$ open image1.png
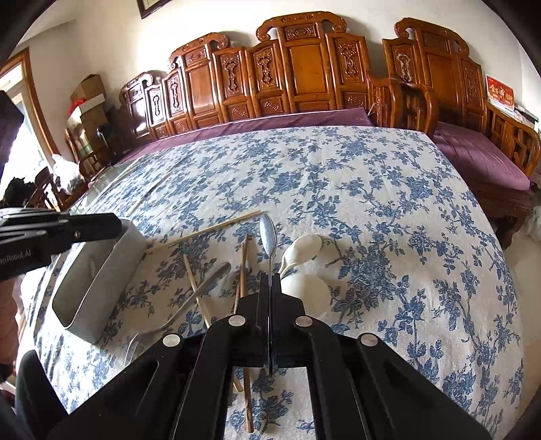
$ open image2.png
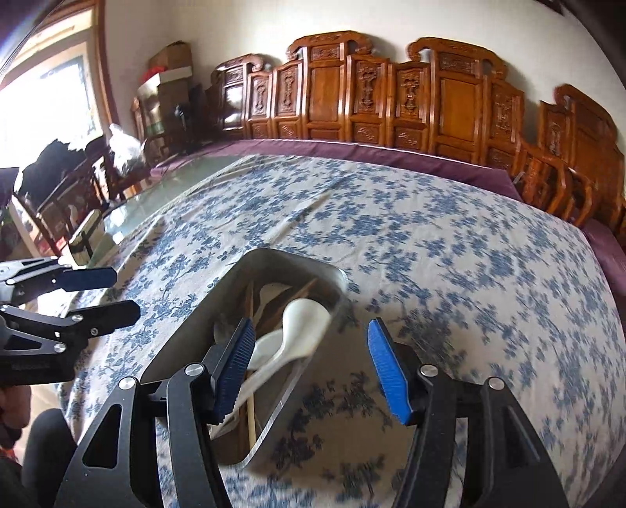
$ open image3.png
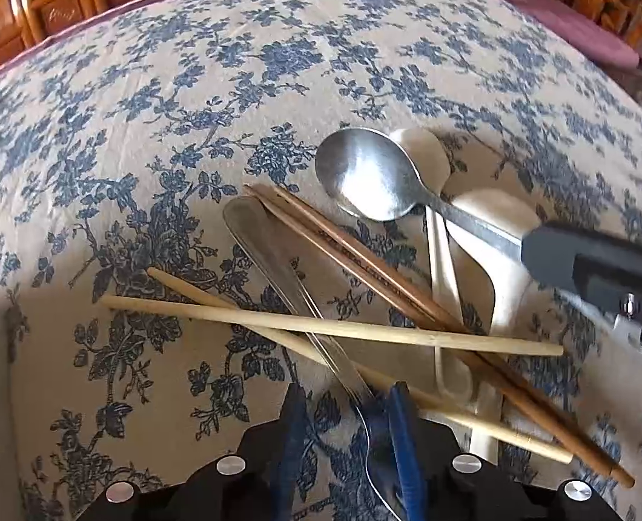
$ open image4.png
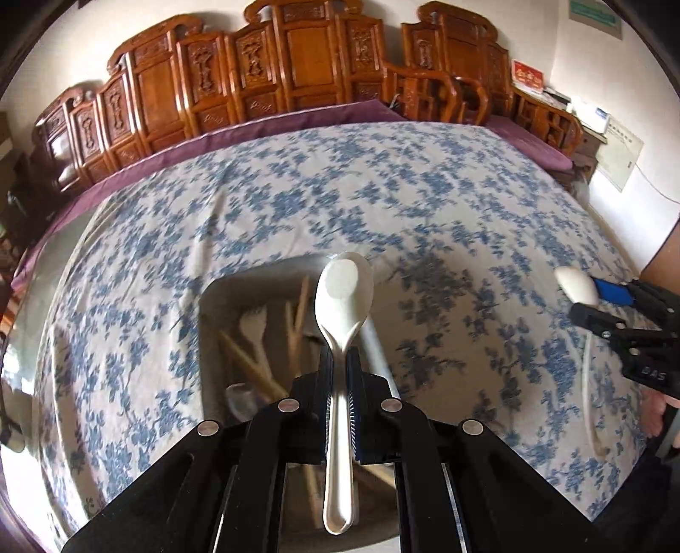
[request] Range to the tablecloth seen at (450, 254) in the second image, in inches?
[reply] 12.3
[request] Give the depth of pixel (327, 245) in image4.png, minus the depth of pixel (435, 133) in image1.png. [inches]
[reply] -10.8
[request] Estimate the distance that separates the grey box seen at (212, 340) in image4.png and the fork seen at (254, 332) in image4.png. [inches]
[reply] 1.5
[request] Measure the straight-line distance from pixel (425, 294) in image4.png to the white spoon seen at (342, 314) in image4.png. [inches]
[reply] 6.0
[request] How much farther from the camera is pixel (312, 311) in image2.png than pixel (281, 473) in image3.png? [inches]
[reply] 5.5
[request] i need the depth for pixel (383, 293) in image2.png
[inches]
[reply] 10.8
